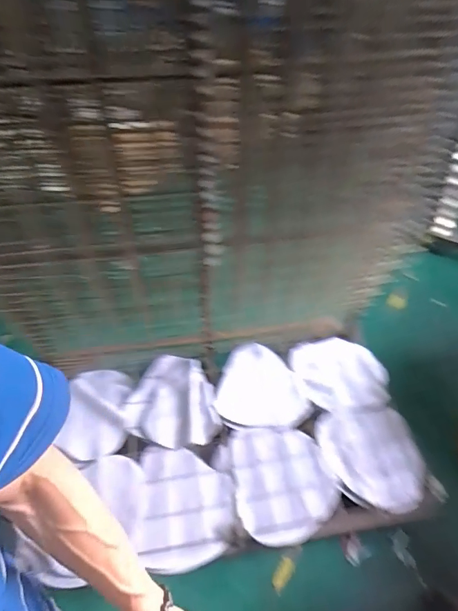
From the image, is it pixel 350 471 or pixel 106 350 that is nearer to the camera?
pixel 350 471

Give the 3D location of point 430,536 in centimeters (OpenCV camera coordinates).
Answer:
(61.6, 70.4, 123.8)

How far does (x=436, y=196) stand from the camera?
99.6cm

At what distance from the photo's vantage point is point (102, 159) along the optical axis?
3.121 ft

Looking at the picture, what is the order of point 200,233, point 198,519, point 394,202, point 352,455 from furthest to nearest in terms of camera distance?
1. point 352,455
2. point 198,519
3. point 394,202
4. point 200,233

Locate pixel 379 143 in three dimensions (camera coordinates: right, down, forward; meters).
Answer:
(0.357, -0.384, 0.939)

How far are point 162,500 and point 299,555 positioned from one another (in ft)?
1.586

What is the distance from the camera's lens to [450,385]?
2031mm

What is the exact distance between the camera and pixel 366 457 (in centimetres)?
127.0

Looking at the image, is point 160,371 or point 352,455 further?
point 160,371

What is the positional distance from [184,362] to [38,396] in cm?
128.3

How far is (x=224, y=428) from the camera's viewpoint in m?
1.346

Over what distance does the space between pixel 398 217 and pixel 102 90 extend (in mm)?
778

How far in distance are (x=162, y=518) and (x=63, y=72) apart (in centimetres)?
112.5

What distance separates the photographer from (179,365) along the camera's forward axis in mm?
1534

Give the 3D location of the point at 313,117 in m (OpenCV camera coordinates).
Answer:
(0.195, -0.431, 0.908)

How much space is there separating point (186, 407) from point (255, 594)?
0.574 m

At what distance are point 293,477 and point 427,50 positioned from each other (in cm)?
114.5

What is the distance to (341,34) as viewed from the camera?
77.5 cm

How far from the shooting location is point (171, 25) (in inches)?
27.57

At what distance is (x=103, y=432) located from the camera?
1320 mm

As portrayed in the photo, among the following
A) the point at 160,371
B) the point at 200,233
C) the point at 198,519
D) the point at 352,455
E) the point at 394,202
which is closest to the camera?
the point at 200,233

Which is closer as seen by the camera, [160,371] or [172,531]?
[172,531]
